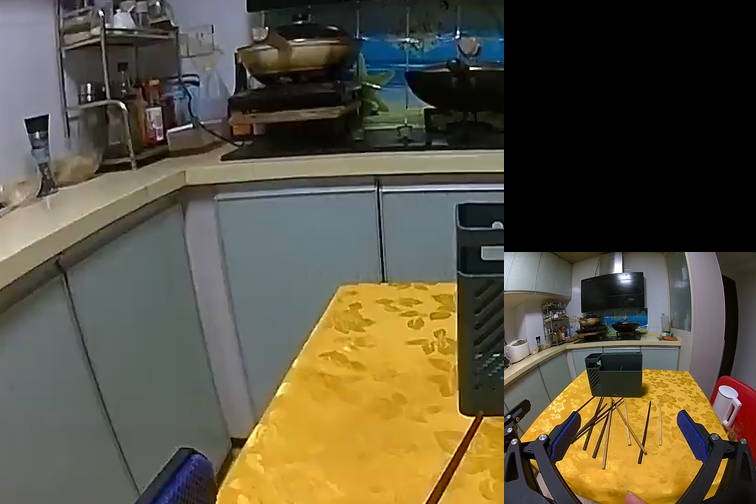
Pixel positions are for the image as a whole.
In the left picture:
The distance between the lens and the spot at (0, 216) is 1.1 m.
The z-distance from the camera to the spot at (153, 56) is 1.6 m.
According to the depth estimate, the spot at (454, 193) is 1.1 m from the camera.
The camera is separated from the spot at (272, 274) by 1.3 m.
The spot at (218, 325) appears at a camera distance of 1.4 m.
